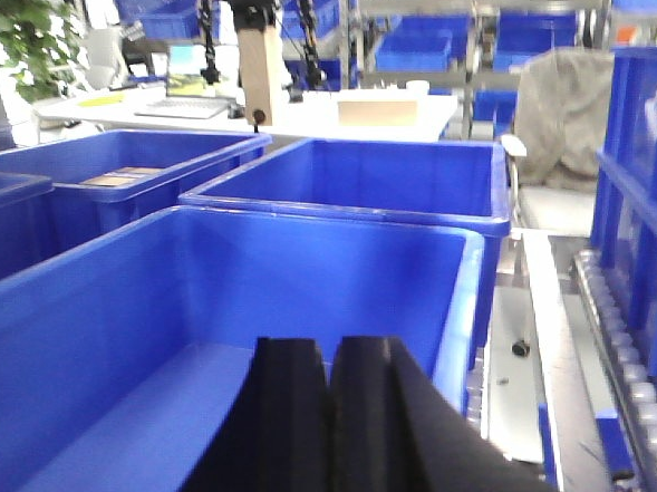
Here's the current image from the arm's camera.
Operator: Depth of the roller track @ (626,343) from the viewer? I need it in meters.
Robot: It's roughly 0.636 m from the lens.
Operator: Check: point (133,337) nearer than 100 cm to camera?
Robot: yes
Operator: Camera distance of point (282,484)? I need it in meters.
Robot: Close to 0.078 m.
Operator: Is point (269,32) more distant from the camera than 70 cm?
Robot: yes
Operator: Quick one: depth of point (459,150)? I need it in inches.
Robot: Maybe 35.5 in.
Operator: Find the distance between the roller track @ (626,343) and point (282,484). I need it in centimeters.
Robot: Roughly 65.9 cm.
